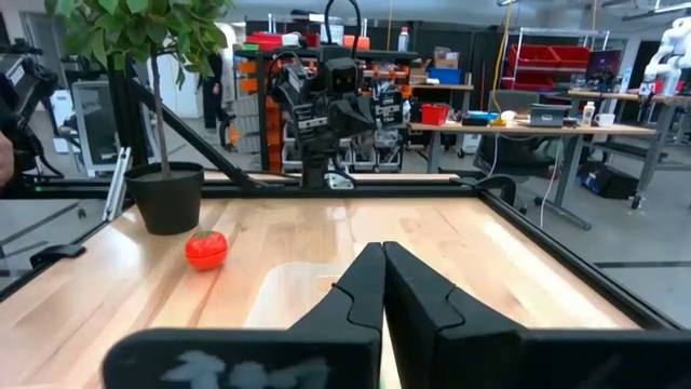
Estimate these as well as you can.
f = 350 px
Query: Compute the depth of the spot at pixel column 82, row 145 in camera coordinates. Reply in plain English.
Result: It's roughly 93.2 inches from the lens.
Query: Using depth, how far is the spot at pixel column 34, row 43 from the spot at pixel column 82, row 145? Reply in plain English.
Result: Straight line: 67.9 inches.
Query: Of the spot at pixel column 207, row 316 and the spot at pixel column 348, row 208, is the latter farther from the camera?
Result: Yes
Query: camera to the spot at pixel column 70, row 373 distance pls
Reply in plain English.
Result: The depth is 12.1 inches.
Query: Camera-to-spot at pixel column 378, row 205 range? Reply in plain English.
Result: The spot at pixel column 378, row 205 sits about 28.2 inches away.
